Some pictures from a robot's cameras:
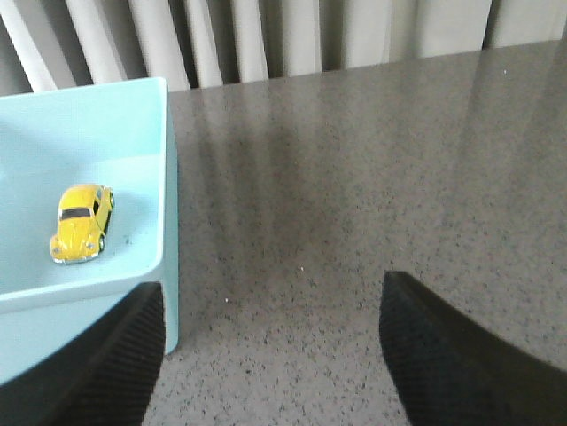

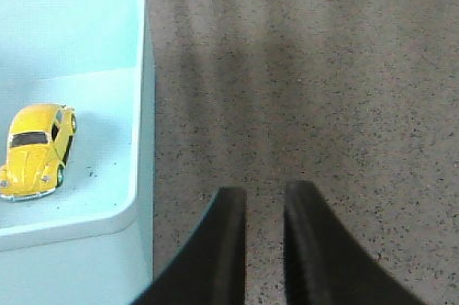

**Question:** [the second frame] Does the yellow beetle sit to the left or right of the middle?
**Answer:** Left

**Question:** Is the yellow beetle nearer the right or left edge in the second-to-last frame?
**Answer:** Left

